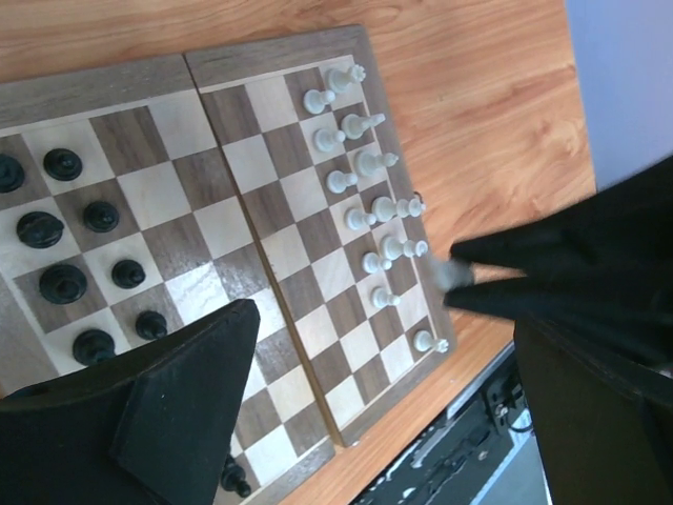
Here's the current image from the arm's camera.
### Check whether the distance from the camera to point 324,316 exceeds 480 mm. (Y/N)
N

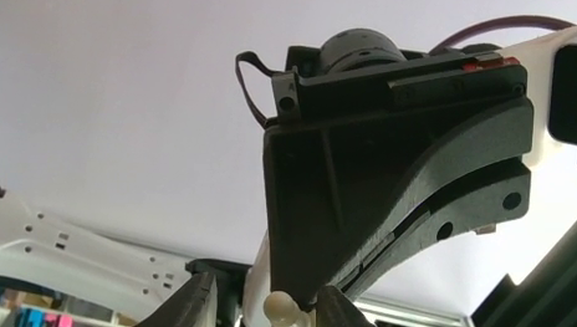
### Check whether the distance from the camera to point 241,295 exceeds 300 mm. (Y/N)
Y

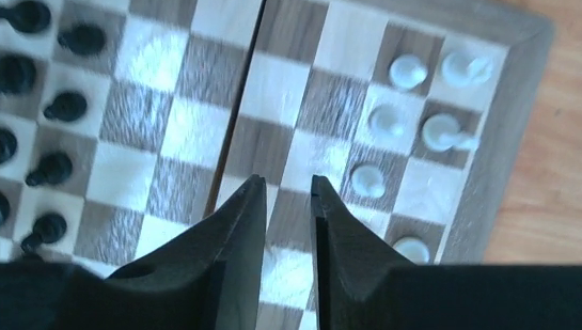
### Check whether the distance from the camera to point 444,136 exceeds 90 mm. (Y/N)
Y

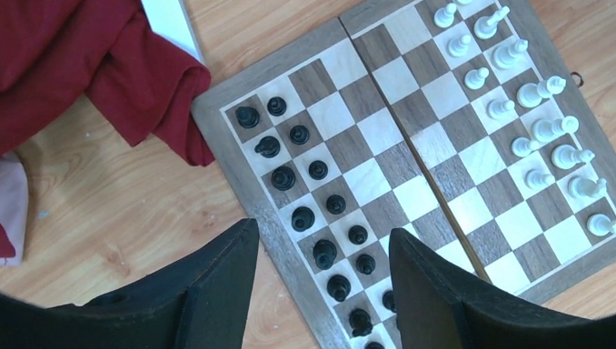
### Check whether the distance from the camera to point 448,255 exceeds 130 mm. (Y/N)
Y

